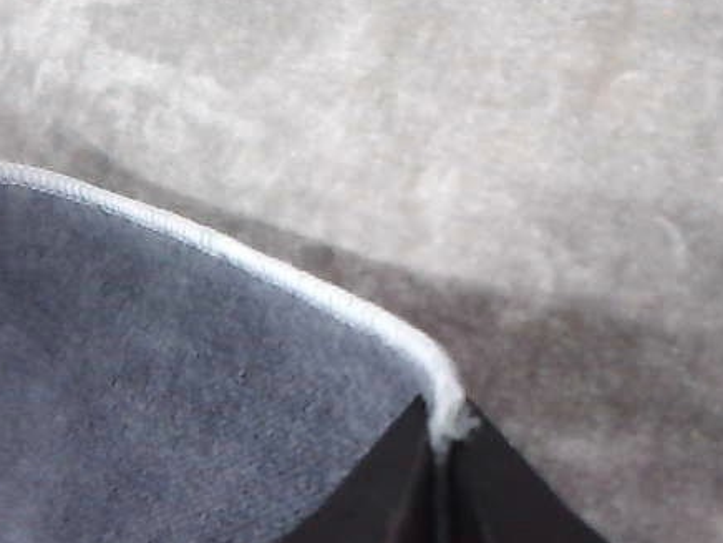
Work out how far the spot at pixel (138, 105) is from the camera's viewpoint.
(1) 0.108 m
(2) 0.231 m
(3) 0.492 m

(2)

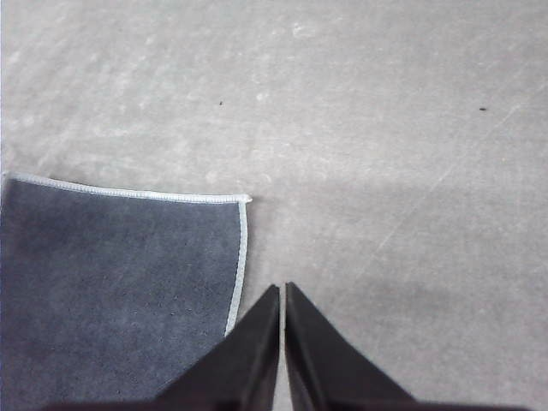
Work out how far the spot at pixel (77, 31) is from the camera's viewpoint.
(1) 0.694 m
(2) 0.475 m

(2)

